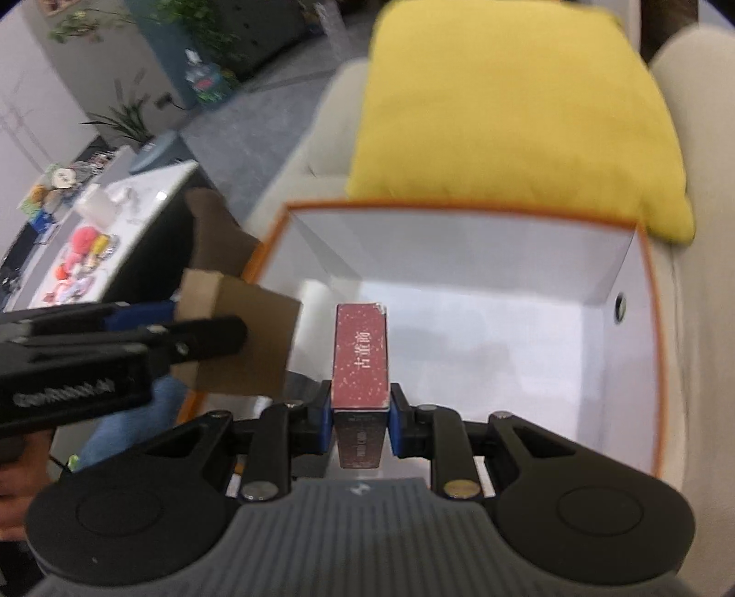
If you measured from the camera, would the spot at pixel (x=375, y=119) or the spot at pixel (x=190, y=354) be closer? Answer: Between the spot at pixel (x=375, y=119) and the spot at pixel (x=190, y=354), the one closer to the camera is the spot at pixel (x=190, y=354).
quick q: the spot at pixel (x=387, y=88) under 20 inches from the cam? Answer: yes
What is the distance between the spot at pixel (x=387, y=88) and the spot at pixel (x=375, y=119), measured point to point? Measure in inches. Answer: Measured point to point, the spot at pixel (x=387, y=88) and the spot at pixel (x=375, y=119) are 1.9 inches apart.
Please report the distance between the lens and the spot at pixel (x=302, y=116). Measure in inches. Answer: The spot at pixel (x=302, y=116) sits 64.6 inches from the camera.
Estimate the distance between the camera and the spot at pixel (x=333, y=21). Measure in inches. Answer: The spot at pixel (x=333, y=21) sits 104.2 inches from the camera.
